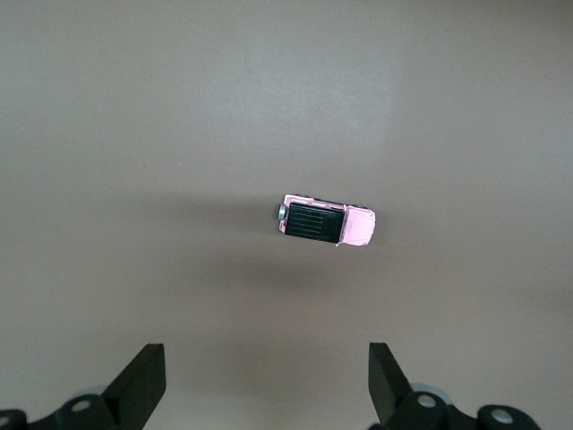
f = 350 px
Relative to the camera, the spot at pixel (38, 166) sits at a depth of 46.0 cm.
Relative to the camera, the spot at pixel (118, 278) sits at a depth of 49.2 cm.
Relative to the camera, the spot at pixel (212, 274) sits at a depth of 49.5 cm.
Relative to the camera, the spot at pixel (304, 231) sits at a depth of 44.0 cm.
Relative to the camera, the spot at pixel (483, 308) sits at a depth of 51.5 cm.
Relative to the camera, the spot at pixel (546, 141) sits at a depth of 47.0 cm.
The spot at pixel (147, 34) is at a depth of 43.2 cm.
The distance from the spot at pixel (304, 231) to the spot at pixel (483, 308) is 30.4 cm.
